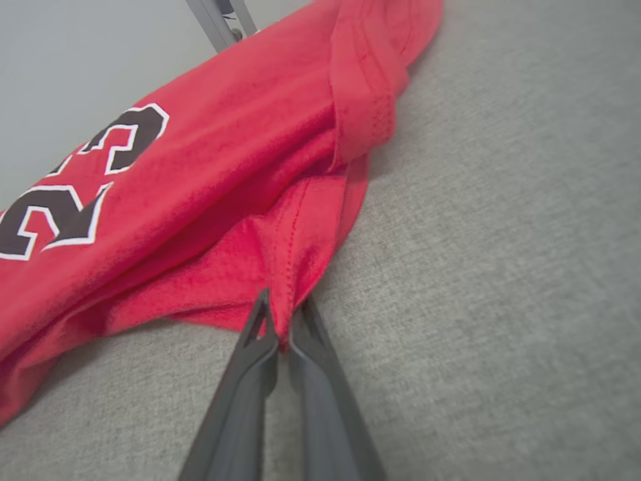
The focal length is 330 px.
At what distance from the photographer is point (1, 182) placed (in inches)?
21.11

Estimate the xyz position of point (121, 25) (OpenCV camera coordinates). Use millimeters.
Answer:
(-284, -309, 456)

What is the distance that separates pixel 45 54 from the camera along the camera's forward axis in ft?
1.48

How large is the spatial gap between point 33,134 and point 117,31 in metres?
0.23

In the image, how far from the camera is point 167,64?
50.7cm

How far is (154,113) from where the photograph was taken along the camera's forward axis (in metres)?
0.16

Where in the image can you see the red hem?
(280, 268)

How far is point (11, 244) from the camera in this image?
0.13 m

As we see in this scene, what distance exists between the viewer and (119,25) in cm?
45.5

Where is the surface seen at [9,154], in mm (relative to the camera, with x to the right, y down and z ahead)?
(-541, -153, 516)

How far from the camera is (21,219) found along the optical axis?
0.469 ft

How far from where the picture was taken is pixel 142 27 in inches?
18.25

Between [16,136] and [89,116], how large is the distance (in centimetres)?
13.3
